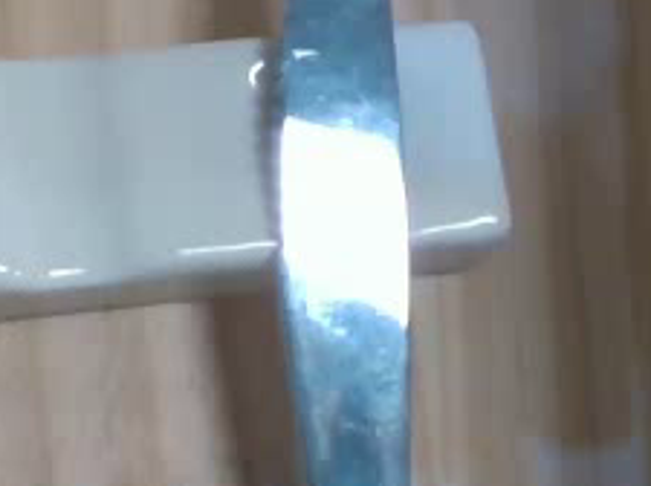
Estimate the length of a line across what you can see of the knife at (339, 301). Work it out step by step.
Physical span ~ 1.7 cm
Edges: (282, 304), (410, 298)
Apparent span = sqrt((410 - 282)**2 + (304 - 298)**2) = 128 px
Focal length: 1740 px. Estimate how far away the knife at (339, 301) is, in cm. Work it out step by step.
Distance from the camera = focal length * physical span / apparent span = 1740 * 1.7 / 128 = 23.1 cm
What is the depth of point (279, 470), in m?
0.235
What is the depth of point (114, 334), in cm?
23.5
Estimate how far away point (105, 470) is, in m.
0.231
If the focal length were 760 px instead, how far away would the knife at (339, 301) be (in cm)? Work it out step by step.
Distance from the camera = focal length * physical span / apparent span = 760 * 1.7 / 128 = 10.1 cm
